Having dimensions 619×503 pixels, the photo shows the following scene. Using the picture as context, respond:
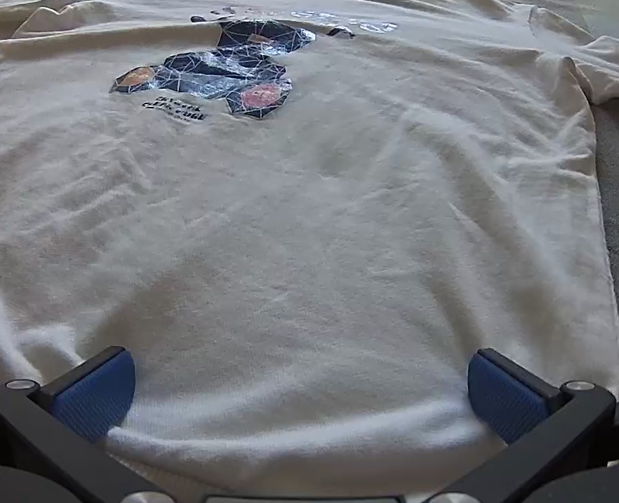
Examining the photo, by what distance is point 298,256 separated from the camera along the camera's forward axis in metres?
0.180

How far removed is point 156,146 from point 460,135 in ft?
0.463

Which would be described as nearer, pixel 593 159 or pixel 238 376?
pixel 238 376

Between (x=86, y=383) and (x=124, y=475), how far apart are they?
0.052 m

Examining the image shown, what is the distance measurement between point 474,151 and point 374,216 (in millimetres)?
67

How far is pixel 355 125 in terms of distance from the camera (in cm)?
24.2

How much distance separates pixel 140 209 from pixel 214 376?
81 millimetres

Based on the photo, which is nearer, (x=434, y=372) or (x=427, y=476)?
(x=427, y=476)

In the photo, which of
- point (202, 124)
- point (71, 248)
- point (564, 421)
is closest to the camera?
point (564, 421)

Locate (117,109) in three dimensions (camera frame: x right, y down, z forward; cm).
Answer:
(-9.8, -7.2, 24.7)

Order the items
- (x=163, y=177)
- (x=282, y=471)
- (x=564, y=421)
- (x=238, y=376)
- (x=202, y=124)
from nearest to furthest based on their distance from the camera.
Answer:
1. (x=564, y=421)
2. (x=282, y=471)
3. (x=238, y=376)
4. (x=163, y=177)
5. (x=202, y=124)

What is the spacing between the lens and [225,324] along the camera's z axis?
158 mm

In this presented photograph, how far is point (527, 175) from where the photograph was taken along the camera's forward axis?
21.8 cm

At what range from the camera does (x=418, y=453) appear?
12.5 cm

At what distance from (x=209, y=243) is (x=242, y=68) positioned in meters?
0.147

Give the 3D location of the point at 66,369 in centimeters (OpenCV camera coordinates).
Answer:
(-7.1, 3.5, 13.8)

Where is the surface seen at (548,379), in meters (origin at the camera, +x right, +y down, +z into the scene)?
(0.073, 0.039, 0.144)

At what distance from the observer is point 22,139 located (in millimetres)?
225

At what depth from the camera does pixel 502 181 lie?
21.3 centimetres

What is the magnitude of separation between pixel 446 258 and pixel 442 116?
10.3cm

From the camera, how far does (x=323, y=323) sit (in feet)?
0.524

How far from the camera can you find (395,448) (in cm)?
12.6

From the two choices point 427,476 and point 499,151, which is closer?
point 427,476
